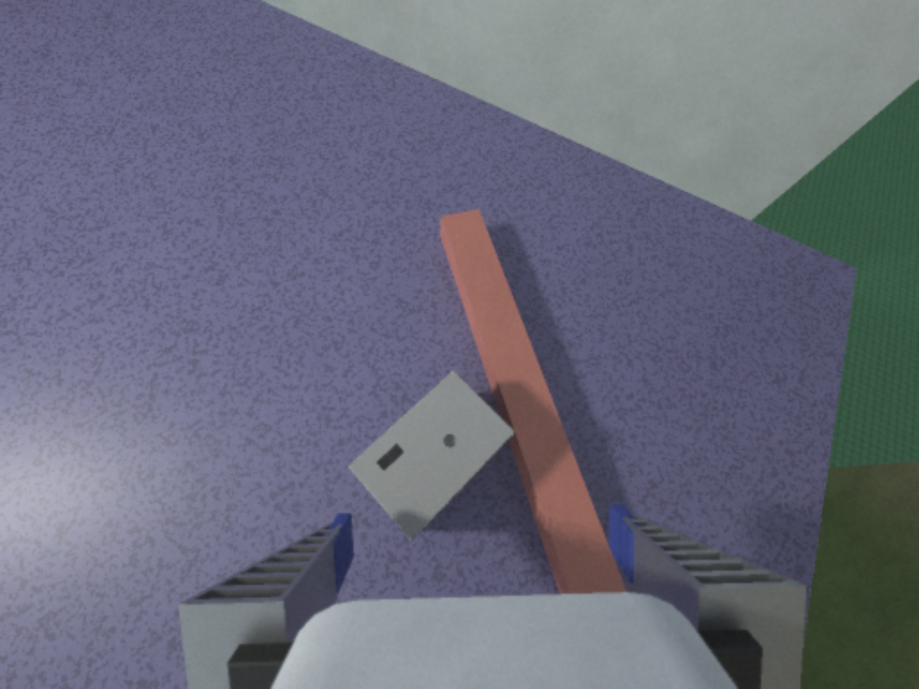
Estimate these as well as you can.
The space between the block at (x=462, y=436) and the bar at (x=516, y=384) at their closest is 0.3 inches.
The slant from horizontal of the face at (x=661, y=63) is 90°.
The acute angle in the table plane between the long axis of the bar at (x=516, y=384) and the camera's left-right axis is 73°.
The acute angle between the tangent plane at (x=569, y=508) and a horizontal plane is 0°.
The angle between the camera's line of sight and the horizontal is 68°.
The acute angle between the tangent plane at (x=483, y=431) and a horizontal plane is 0°.
